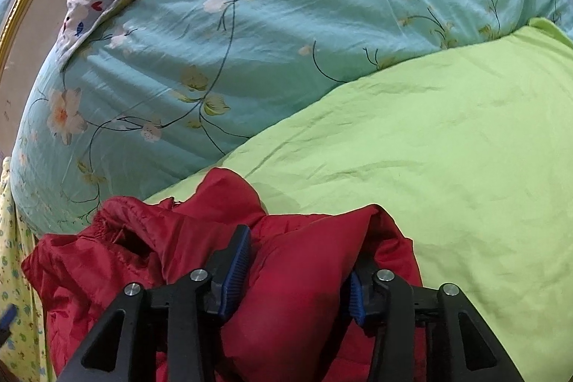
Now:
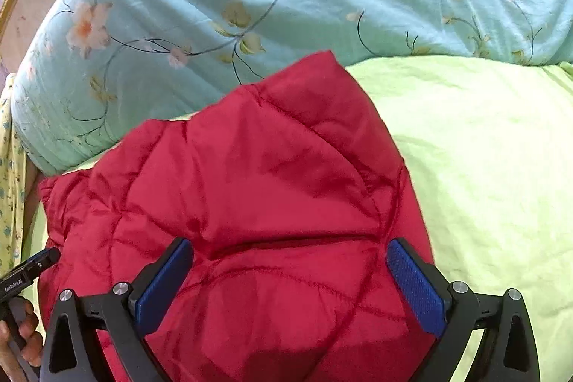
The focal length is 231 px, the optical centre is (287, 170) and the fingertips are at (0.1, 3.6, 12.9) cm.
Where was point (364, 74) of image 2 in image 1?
[333, 105]
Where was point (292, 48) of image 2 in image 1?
[256, 99]
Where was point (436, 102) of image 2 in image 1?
[411, 113]
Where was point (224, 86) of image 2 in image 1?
[201, 151]
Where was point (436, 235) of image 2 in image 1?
[437, 259]
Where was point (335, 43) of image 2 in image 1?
[296, 82]
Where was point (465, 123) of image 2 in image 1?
[448, 126]
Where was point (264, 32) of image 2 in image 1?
[224, 90]
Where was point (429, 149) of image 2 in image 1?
[413, 168]
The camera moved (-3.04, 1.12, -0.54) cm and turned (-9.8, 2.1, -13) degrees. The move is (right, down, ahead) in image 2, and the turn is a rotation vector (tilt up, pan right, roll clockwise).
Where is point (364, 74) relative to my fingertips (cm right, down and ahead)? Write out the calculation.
In image 1: (333, 105)
Lens distortion: too large to triangulate
Depth ≈ 26.6 cm
Right of the camera ≈ 9.8 cm
Down from the camera ≈ -12.3 cm
Offset = (right, down, depth) − fingertips = (9.8, -12.3, 26.6) − (0.1, 3.6, 12.9) = (9.7, -15.9, 13.7) cm
Would the fingertips close on that exact spot? no
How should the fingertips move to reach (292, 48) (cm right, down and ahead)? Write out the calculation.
In image 1: (256, 99)
Lens distortion: too large to triangulate
Depth ≈ 27.1 cm
Right of the camera ≈ 0.7 cm
Down from the camera ≈ -15.9 cm
Offset = (right, down, depth) − fingertips = (0.7, -15.9, 27.1) − (0.1, 3.6, 12.9) = (0.6, -19.5, 14.2) cm
Would the fingertips close on that exact spot? no
